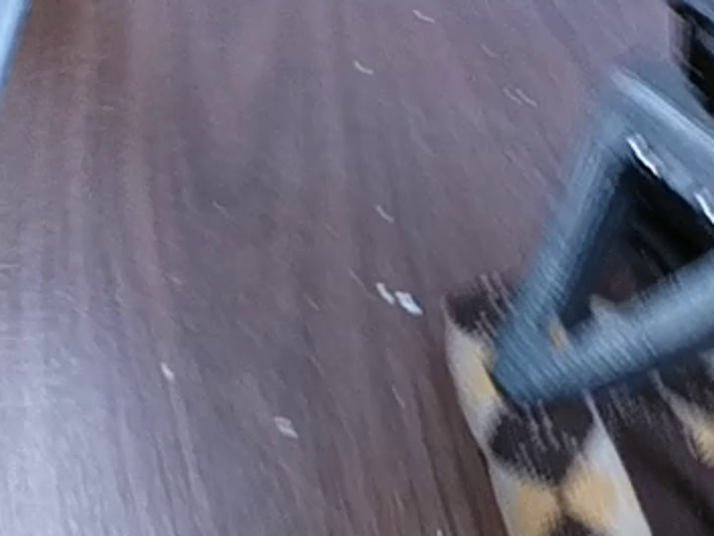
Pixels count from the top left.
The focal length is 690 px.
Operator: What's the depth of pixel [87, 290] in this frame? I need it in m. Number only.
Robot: 0.183
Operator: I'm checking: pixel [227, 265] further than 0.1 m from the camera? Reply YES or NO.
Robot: YES
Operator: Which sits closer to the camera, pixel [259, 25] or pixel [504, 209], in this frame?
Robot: pixel [504, 209]
